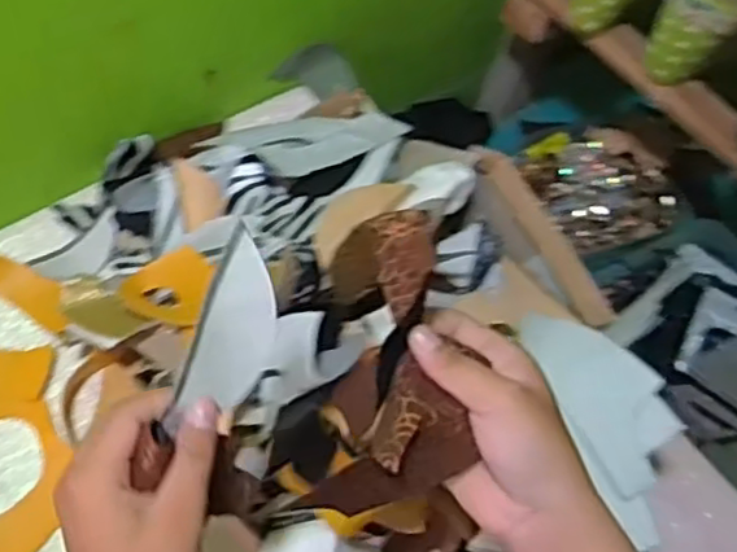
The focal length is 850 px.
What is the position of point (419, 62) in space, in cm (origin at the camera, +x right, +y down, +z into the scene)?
(5.5, -25.4, 105.8)

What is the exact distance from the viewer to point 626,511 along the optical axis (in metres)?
0.577

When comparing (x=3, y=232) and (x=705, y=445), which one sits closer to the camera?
(x=3, y=232)

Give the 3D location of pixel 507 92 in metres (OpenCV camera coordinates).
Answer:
(0.161, -0.219, 1.080)

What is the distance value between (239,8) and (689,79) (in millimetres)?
402

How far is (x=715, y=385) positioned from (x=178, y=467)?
2.076ft

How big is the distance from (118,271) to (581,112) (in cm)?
68.2

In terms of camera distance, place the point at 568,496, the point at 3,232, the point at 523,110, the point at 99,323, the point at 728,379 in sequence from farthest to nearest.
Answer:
the point at 523,110 → the point at 728,379 → the point at 3,232 → the point at 99,323 → the point at 568,496

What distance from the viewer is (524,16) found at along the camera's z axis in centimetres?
90.0

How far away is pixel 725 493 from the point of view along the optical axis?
2.390 ft

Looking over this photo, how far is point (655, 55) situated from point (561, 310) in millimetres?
256

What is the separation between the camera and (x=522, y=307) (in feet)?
2.376

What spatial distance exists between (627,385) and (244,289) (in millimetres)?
314

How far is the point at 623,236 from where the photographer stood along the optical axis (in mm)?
970

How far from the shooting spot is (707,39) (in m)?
0.766

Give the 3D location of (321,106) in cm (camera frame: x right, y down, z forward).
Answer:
(-5.1, -17.2, 88.0)

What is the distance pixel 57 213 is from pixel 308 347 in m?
0.355

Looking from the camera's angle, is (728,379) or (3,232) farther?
(728,379)

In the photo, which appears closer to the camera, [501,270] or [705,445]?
[501,270]

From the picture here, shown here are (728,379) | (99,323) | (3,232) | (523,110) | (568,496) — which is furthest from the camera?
(523,110)

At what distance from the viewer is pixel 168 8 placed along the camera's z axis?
771mm

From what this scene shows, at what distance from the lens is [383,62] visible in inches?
41.04

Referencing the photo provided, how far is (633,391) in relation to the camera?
1.949ft
